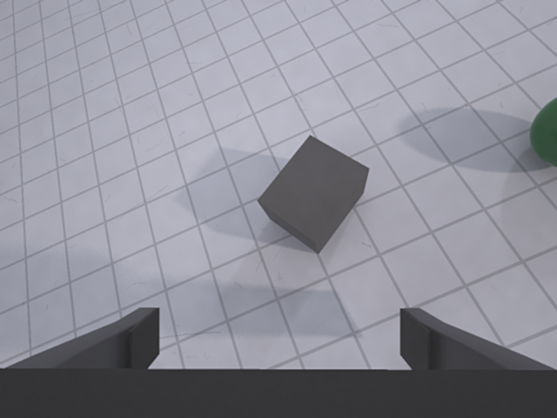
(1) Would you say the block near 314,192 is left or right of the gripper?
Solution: The answer is right.
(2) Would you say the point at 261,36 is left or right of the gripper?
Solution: The answer is left.
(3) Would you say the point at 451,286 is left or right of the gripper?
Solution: The answer is right.
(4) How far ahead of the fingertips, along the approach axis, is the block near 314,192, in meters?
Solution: Looks like 0.014 meters.
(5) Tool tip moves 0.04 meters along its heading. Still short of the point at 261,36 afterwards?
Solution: Yes
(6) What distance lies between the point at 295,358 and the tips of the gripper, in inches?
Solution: 1.2 inches.
